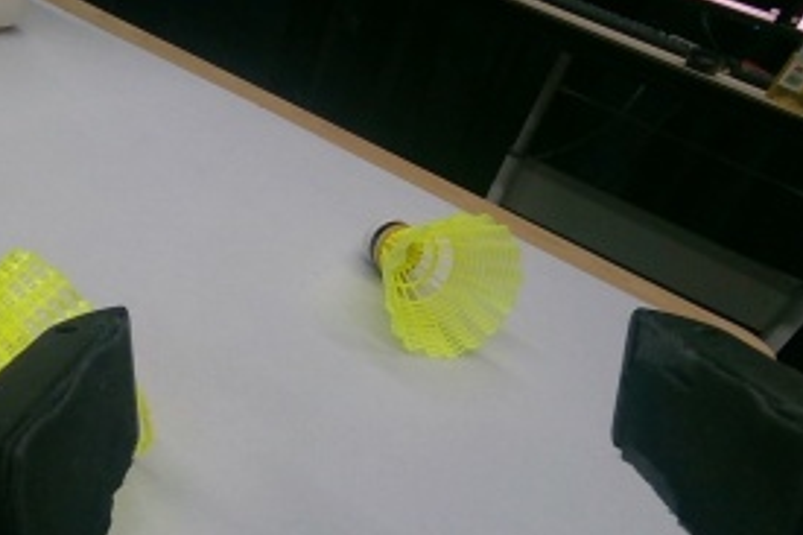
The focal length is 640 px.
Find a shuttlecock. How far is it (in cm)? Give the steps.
Position in the image: (448, 261)
Edge pixels: (440, 219), (458, 355)
Apparent size = √((458 − 440)² + (355 − 219)²) = 137 px
Physical size ≈ 6.1 cm
Depth = focal length × physical size ÷ apparent size = 640 × 6.1 ÷ 137 = 28.5 cm
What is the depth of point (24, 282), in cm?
14.8
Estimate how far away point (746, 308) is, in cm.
154.0
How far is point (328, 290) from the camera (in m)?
0.294
